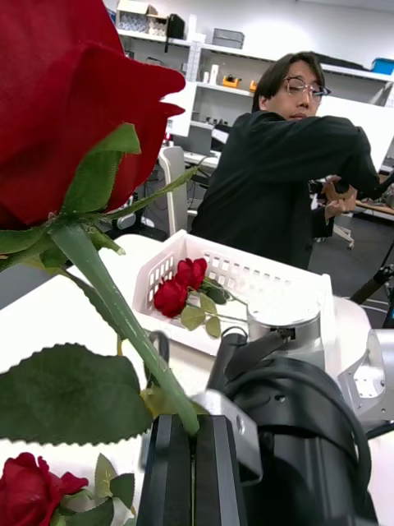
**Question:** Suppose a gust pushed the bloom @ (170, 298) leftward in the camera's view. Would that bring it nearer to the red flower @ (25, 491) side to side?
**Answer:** yes

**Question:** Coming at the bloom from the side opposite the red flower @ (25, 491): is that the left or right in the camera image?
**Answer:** right

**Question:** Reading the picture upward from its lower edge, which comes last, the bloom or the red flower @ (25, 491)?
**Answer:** the bloom

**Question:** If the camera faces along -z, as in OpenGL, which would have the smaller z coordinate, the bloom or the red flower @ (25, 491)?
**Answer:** the bloom

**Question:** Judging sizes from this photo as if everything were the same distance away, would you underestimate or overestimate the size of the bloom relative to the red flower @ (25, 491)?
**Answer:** underestimate

